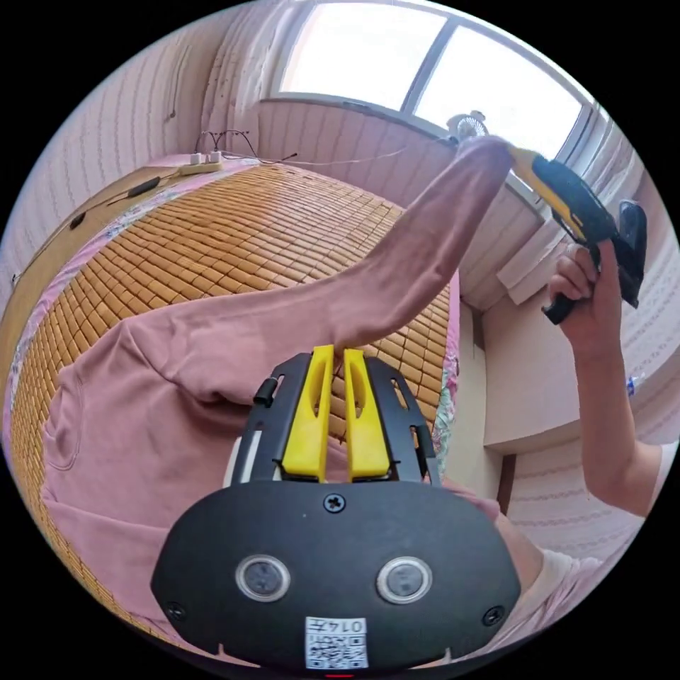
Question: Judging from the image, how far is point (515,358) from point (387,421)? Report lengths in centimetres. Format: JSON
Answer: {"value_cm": 145.8}

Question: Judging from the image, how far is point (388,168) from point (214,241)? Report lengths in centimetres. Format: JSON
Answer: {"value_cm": 124.1}

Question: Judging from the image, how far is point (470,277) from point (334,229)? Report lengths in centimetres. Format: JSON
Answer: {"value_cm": 136.7}

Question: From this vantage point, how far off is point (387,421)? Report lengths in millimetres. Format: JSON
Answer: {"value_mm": 75}

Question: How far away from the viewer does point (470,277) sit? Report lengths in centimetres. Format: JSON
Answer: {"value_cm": 133.9}

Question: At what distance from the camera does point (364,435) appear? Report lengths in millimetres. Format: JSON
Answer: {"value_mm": 71}

